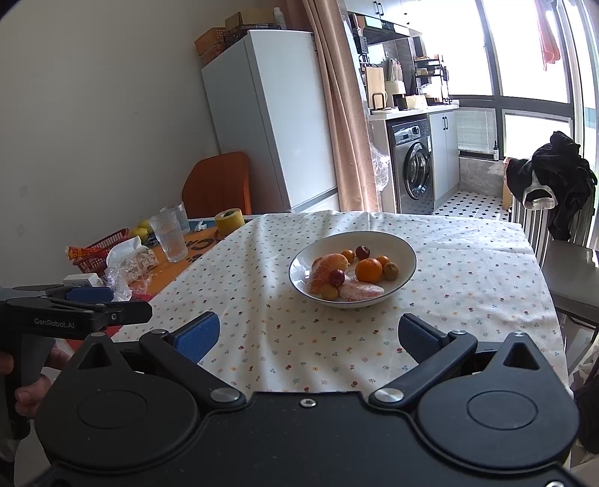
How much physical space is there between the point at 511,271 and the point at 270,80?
1.117 metres

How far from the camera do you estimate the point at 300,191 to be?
1.285 m

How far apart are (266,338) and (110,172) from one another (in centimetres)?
130.2

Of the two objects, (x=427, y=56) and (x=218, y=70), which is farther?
(x=427, y=56)

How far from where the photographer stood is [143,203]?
128.1cm

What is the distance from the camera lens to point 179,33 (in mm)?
1113

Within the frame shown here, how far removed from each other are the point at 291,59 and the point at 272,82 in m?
0.169

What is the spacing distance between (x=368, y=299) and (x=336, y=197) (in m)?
1.154

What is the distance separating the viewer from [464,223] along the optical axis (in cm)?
54.8

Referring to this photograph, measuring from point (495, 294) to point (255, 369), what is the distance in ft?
1.160

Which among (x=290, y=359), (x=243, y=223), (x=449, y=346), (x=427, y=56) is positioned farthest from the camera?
(x=427, y=56)

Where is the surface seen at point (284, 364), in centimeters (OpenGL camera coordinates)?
(-2.9, -14.7, -33.0)

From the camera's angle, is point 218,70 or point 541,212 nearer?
point 541,212

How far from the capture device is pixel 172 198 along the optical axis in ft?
4.574

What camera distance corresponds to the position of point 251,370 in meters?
0.326

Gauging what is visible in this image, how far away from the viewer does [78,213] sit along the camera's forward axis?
1039 mm

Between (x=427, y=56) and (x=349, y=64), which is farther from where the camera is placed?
(x=427, y=56)

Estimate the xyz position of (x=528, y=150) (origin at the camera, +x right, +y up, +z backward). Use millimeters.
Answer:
(2125, 934, -1943)

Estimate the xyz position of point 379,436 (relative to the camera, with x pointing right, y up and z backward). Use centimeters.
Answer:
(1.4, -3.6, -4.4)

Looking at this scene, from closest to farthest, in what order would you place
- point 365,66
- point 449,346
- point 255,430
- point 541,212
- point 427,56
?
1. point 255,430
2. point 449,346
3. point 541,212
4. point 365,66
5. point 427,56

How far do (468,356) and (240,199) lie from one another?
127.0 cm

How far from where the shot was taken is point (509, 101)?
1821 millimetres

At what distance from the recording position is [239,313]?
1.437 ft
